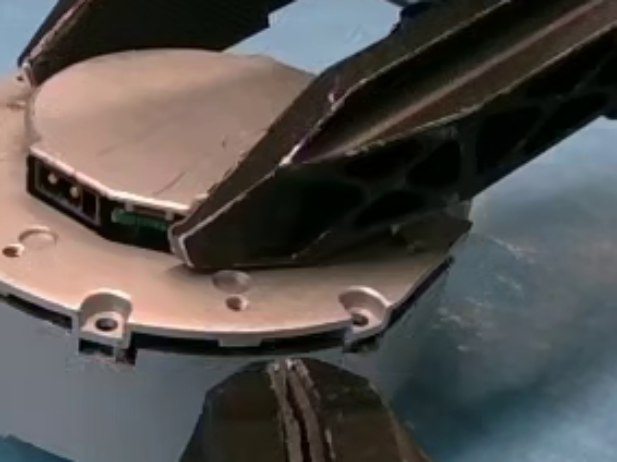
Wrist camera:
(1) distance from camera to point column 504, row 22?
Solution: 12.3 centimetres
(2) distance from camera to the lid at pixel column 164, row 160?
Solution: 12.5 centimetres
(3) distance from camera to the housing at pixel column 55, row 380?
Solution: 11.2 centimetres
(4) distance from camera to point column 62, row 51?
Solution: 15.2 centimetres
